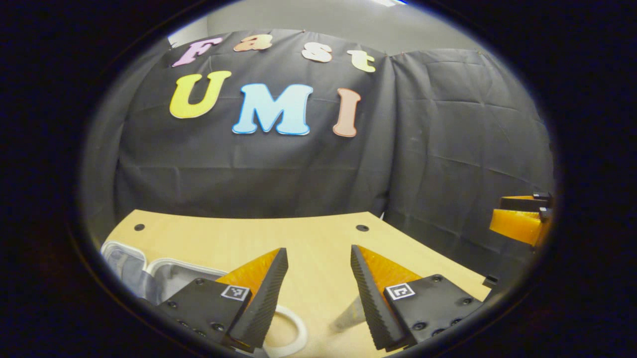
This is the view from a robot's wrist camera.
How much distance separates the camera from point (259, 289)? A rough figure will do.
Roughly 3 in.
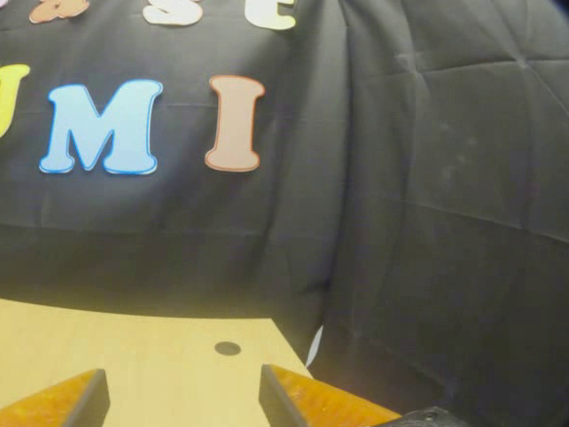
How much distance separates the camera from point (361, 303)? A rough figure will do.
Roughly 34 in.
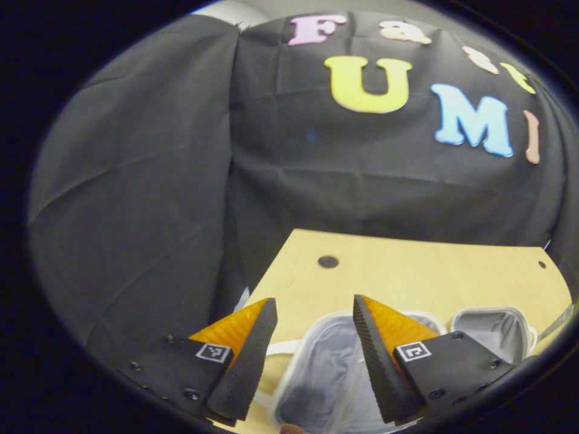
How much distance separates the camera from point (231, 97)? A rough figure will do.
Roughly 31 in.
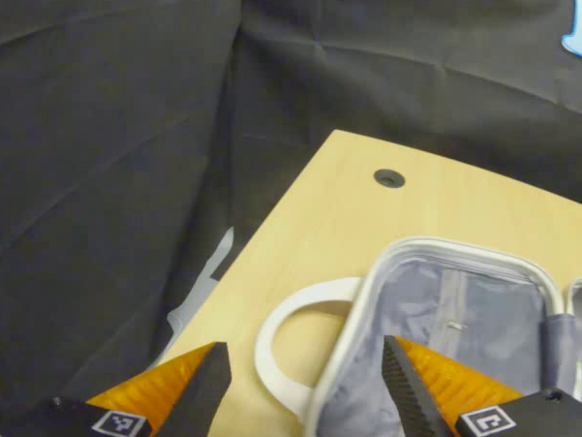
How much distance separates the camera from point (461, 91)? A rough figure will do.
Roughly 25 in.
